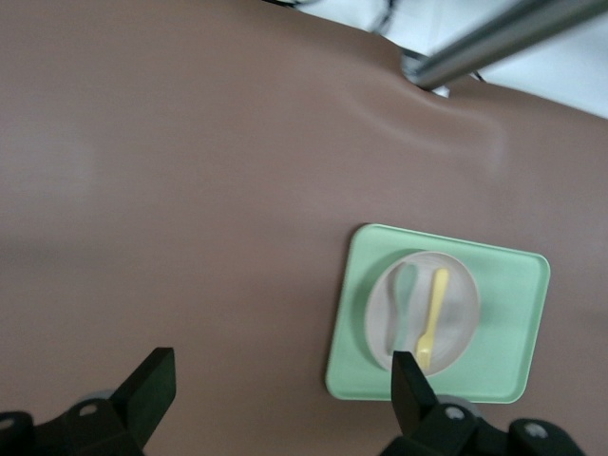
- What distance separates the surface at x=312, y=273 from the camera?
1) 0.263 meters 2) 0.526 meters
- 2
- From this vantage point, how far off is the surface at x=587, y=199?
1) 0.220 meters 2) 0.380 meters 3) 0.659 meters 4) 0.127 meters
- 3
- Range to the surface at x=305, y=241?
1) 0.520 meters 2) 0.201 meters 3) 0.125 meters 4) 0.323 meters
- 1
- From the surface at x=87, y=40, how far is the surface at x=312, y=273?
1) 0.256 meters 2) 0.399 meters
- 2
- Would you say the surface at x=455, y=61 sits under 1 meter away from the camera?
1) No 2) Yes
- 2
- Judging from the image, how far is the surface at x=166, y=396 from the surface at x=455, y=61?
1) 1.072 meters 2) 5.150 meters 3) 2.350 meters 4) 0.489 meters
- 4
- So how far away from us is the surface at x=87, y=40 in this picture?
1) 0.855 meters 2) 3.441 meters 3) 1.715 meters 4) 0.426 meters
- 4
